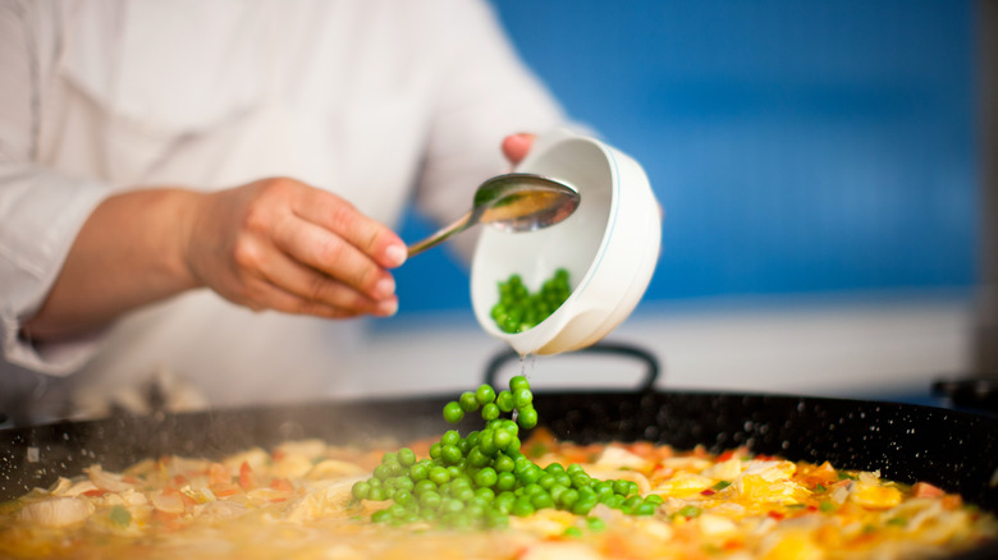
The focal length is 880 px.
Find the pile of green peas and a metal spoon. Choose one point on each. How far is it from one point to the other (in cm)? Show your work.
Pile of green peas: pixel (490, 473), depth: about 42.3 cm
Metal spoon: pixel (512, 206), depth: about 46.3 cm
Difference in the image plane: about 13.3 cm
Depth difference = 46.3 - 42.3 = 4.0 cm
Total distance = sqrt(difference in the image plane^2 + depth difference^2) = sqrt(13.3^2 + 4.0^2) = 13.9 cm
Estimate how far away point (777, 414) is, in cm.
52.7
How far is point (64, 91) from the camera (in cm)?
63.0
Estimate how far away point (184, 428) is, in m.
0.546
